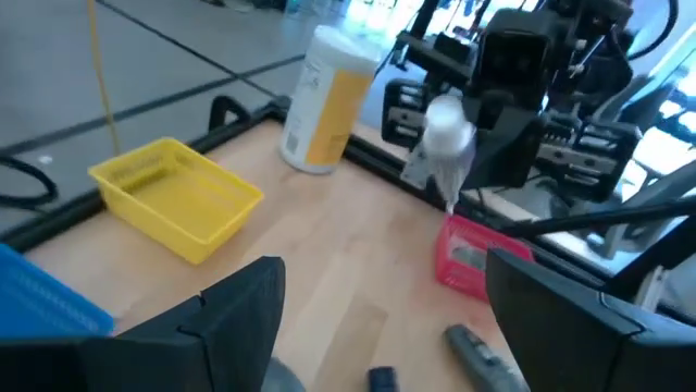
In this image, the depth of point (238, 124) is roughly 24.1 inches.
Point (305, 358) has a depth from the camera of 14.1 inches.
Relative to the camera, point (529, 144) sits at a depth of 9.5 inches.
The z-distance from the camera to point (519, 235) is 25.1 inches.
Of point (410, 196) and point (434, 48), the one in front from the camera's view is point (410, 196).
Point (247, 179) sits 21.1 inches from the camera.
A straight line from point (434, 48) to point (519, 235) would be 26.9 inches long.
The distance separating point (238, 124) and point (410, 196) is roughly 13.3 inches.
